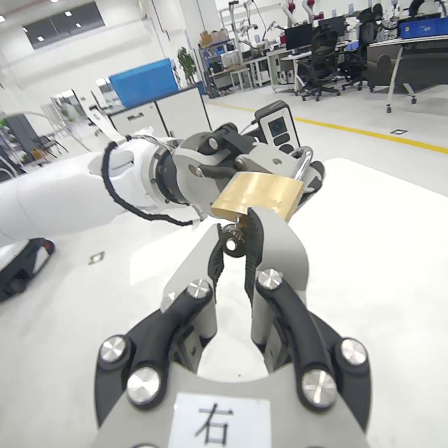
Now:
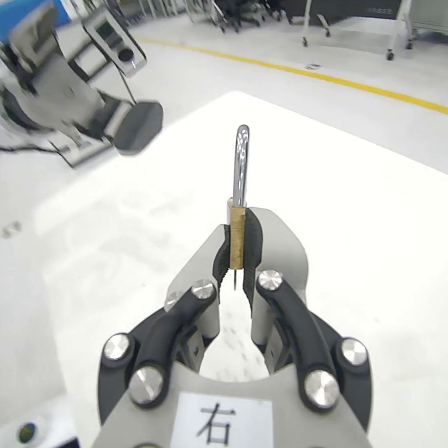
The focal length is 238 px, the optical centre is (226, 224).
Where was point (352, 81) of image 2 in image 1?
[447, 147]
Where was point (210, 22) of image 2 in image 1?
[292, 92]
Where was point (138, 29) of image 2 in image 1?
[227, 98]
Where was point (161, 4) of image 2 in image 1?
[248, 77]
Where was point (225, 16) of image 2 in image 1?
[306, 86]
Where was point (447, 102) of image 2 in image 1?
out of view
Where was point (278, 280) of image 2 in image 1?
moved
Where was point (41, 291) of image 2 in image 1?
[106, 322]
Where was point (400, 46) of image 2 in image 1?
out of view
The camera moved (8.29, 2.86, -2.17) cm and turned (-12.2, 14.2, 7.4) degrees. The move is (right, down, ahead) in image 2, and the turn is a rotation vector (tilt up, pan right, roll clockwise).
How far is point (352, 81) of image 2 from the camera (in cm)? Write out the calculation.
In image 1: (447, 147)
Lens distortion: too large to triangulate
Depth by eye: about 202.6 cm
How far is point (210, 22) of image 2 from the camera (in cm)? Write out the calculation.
In image 1: (292, 92)
Lens distortion: too large to triangulate
Depth by eye: about 458.5 cm
